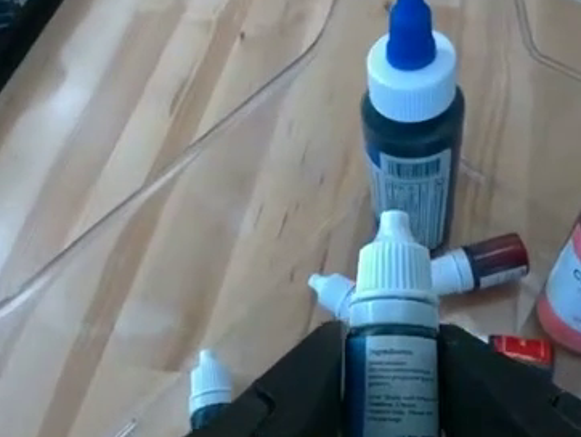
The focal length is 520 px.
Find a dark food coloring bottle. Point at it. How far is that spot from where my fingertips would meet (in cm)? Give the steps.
Where the fingertips would meet: at (398, 350), depth ~ 11.0 cm
Dark food coloring bottle: at (413, 103), depth ~ 15.7 cm
Forward = object depth - fingertip depth = 15.7 - 11.0 = 4.7 cm
Right of the fingertips ~ 0.9 cm
Down from the fingertips ~ -6.6 cm
Distance = sqrt(forward**2 + right**2 + down**2) = sqrt(4.7**2 + 0.9**2 + (-6.6)**2) = 8.2 cm
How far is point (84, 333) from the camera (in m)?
0.236
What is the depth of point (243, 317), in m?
0.230
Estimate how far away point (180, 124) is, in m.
0.290
